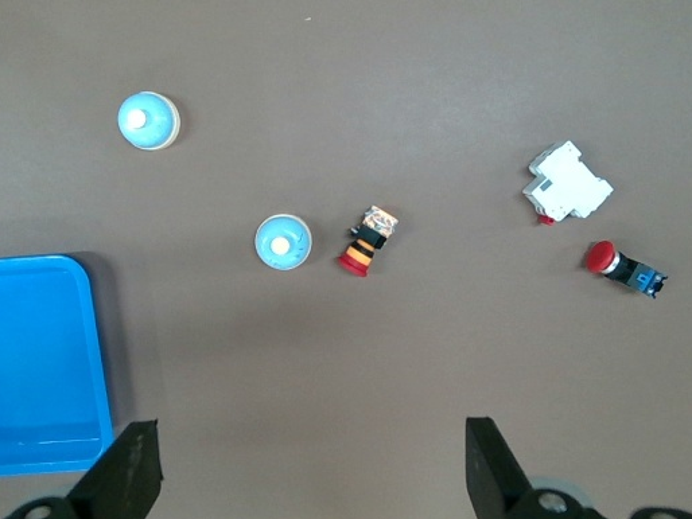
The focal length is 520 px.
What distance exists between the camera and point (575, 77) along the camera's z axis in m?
0.56

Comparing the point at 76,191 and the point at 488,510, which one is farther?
the point at 76,191

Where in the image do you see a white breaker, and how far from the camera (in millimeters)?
(568, 180), 544 millimeters

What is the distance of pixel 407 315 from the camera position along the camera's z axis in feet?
2.00

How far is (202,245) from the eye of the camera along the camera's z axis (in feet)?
1.99

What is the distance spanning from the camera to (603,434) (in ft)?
2.06

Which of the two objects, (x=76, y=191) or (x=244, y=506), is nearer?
(x=76, y=191)

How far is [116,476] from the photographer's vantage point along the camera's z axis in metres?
0.12

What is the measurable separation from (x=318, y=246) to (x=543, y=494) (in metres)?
0.50

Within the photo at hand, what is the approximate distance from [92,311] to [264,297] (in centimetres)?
19.4

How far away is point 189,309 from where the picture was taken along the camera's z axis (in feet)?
2.03

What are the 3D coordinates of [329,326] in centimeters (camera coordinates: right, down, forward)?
(-2.0, 7.8, 61.7)

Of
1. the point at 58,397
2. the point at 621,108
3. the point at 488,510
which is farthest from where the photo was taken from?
the point at 58,397

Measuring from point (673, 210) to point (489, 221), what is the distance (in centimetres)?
20.6

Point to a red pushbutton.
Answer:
(625, 269)

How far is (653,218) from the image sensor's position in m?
0.58

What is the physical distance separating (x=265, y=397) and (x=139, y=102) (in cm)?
36.6

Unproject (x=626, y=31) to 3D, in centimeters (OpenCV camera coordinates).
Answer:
(30.2, -24.6, 54.7)

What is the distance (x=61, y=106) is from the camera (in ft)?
1.92
